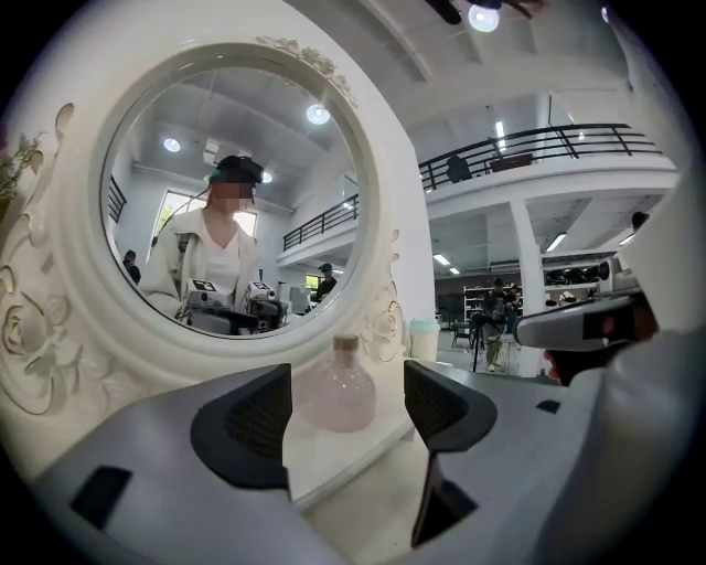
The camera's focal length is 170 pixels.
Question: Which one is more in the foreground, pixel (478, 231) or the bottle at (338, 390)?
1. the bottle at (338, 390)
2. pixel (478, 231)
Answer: 1

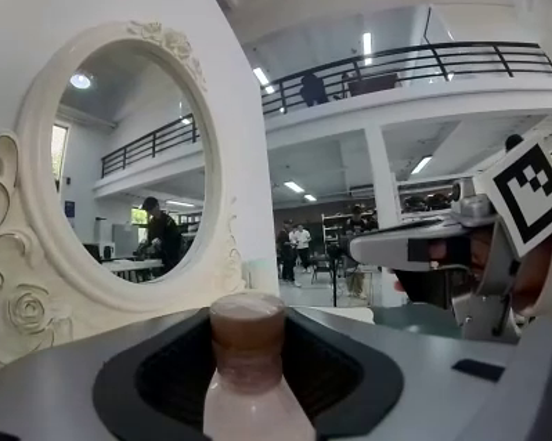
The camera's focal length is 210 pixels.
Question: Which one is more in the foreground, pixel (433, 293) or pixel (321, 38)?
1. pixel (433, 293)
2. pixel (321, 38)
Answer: 1

